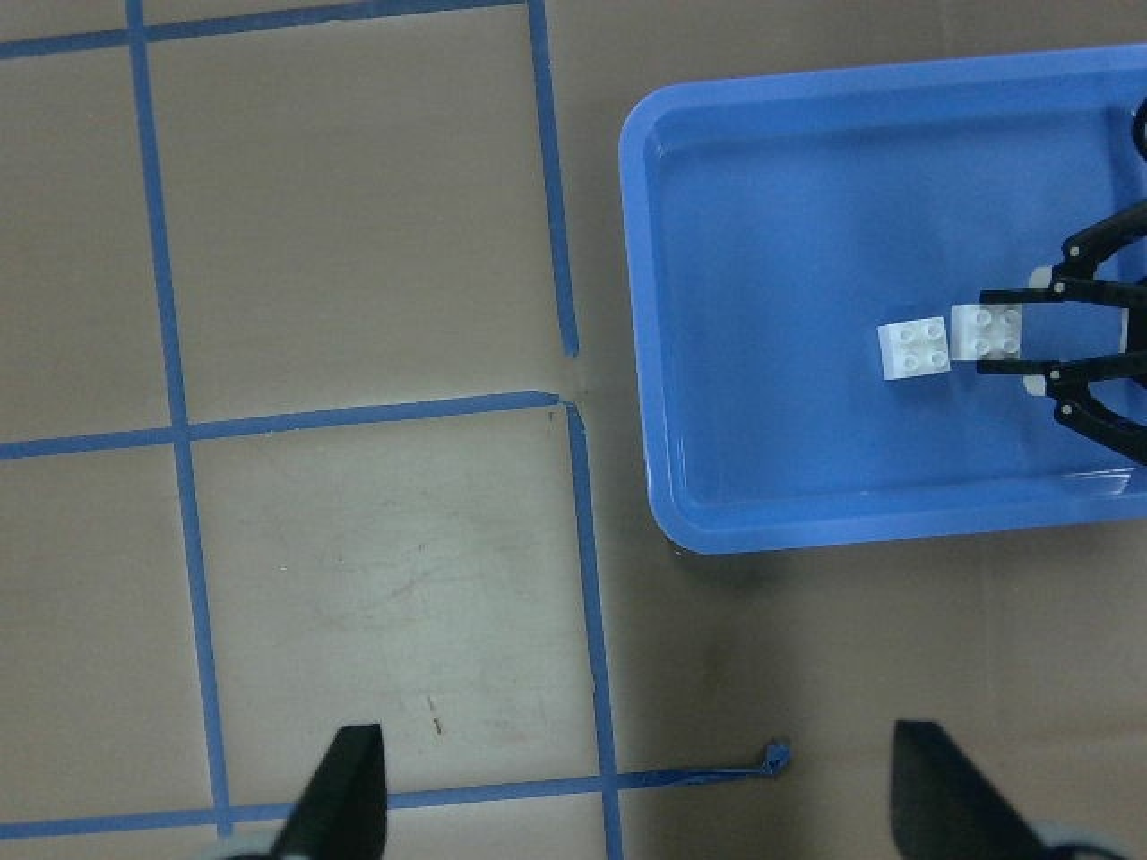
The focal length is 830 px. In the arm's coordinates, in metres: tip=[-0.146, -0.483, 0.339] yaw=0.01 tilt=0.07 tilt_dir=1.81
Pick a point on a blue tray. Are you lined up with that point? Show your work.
Blue tray: at (807, 210)
Going straight down, the gripper lands at: (608, 505)
Offset right in the picture ≈ 0.121 m
Offset up in the picture ≈ 0.177 m
Picture right, in the arm's axes = (cos(yaw), sin(yaw)) = (cos(0.01), sin(0.01)) = (1.000, 0.010)
Picture up, in the arm's axes = (-sin(yaw), cos(yaw)) = (-0.010, 1.000)
Move = offset right × picture right + offset up × picture up = 0.121 × (1.000, 0.010) + 0.177 × (-0.010, 1.000) = (0.119, 0.178) m
New position = tip + move = (-0.146, -0.483) + (0.119, 0.178) = (-0.027, -0.305) m
Distance to move = √(0.119² + 0.178²) = 0.214 m
Lined up (within 0.02 m)? 0.214 ≥ 0.02, so no
